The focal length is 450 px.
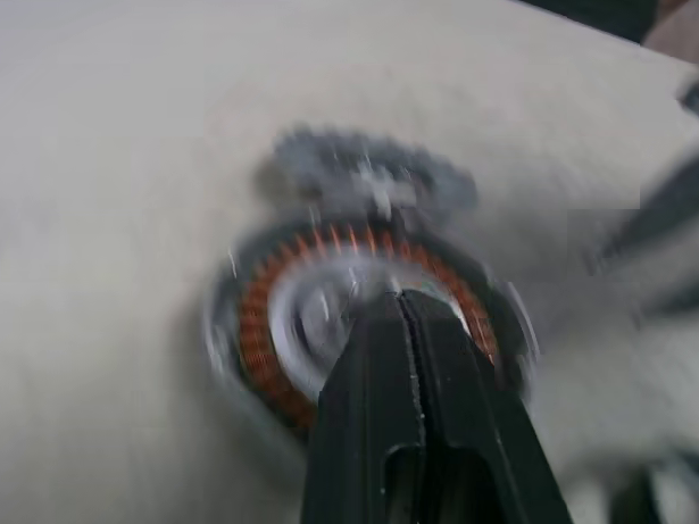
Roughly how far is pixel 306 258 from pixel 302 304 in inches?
0.62

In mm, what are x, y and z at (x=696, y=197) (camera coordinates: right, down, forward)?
(109, -20, 140)

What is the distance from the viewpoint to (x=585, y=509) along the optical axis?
121mm

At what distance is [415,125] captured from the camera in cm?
27.1

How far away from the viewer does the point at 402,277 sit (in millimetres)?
134

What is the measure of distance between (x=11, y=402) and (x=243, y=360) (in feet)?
0.202

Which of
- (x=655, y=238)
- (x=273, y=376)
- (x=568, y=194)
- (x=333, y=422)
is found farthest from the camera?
(x=568, y=194)

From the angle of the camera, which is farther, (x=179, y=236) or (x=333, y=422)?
(x=179, y=236)

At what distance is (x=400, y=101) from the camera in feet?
0.941

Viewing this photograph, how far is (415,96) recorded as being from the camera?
0.297m

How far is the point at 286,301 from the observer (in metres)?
0.123

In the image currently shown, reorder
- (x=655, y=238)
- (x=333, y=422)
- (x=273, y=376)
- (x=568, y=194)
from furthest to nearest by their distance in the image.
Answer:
1. (x=568, y=194)
2. (x=655, y=238)
3. (x=273, y=376)
4. (x=333, y=422)

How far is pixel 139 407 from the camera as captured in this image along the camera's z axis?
0.118 meters

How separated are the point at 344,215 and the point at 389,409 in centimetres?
9.4

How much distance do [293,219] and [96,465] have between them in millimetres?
85

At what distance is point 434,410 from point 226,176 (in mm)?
166

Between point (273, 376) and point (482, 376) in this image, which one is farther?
point (273, 376)

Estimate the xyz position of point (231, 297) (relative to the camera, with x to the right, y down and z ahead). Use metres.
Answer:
(-0.033, 0.010, 0.125)

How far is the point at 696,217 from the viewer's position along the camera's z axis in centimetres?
14.1

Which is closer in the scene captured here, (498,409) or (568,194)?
(498,409)

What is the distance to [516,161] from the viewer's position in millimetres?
263

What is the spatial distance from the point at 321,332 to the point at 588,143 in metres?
0.262

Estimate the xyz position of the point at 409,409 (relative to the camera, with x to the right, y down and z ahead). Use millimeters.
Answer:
(8, 20, 61)
